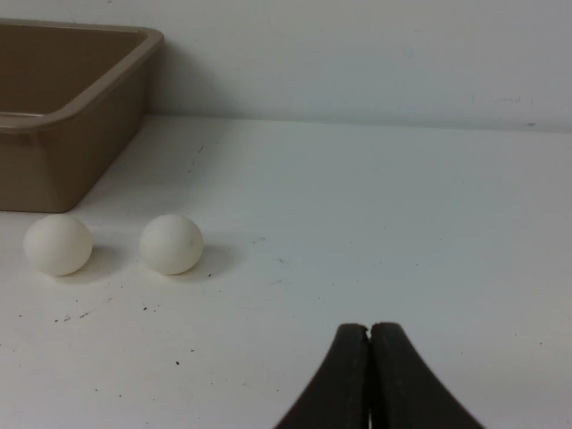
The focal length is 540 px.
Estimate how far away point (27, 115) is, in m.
0.554
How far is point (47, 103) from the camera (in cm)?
55.0
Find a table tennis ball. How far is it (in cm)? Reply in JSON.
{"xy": [171, 242], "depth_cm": 34.6}
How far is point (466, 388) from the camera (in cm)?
29.9
